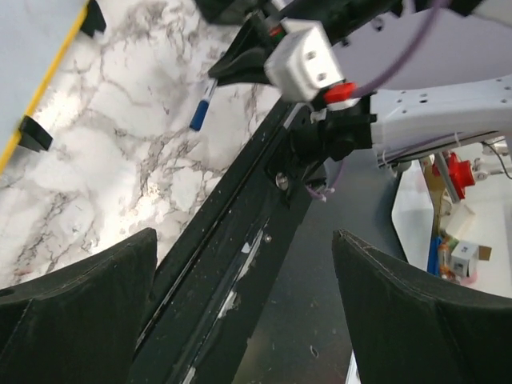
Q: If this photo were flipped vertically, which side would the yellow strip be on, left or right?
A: left
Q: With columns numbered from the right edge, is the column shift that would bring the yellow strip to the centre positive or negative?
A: negative
